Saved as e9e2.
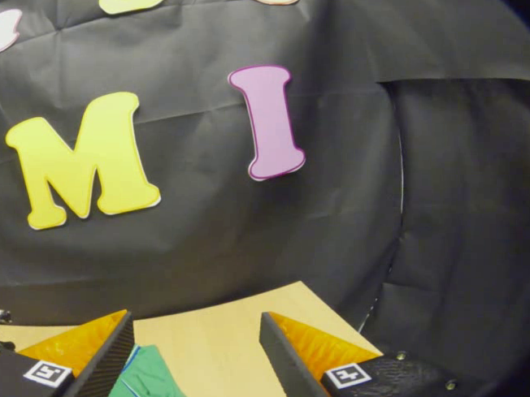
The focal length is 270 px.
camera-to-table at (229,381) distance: 38.7 centimetres
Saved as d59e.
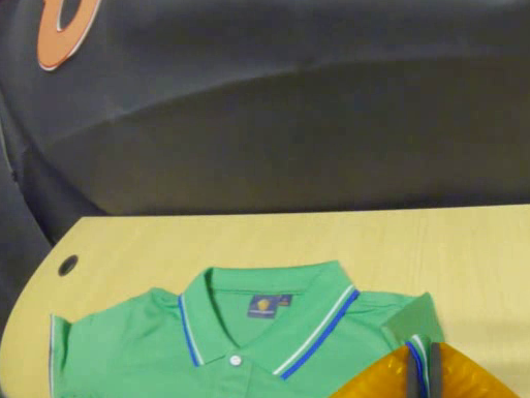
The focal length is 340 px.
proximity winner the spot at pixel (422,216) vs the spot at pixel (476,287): The spot at pixel (476,287)
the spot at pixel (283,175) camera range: 37.6 centimetres
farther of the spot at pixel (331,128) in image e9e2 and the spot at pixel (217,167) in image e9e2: The spot at pixel (331,128) in image e9e2
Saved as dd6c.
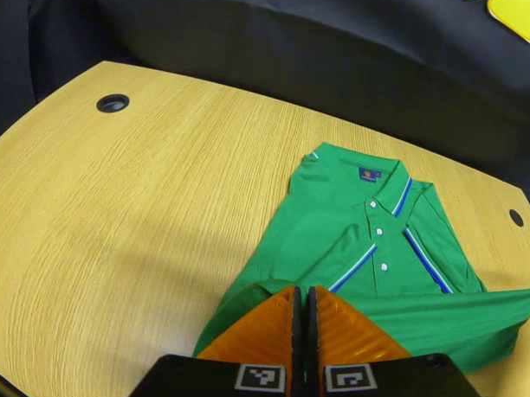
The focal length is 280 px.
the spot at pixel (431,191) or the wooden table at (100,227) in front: The wooden table at (100,227)
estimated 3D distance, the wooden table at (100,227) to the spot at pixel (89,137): 15.3 centimetres
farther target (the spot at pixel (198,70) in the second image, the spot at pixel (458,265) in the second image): The spot at pixel (198,70) in the second image
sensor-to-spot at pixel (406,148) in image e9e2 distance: 74.5 centimetres
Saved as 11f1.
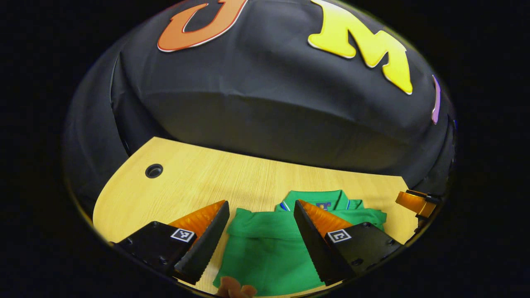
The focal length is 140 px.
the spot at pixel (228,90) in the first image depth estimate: 58.9 centimetres
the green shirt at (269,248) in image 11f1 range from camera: 15.6 centimetres
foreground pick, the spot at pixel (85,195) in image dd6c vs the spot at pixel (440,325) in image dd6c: The spot at pixel (440,325) in image dd6c
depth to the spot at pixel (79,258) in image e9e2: 49.0 centimetres
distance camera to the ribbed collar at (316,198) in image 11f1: 26.0 centimetres
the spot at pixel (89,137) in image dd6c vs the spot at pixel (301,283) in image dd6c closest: The spot at pixel (301,283) in image dd6c
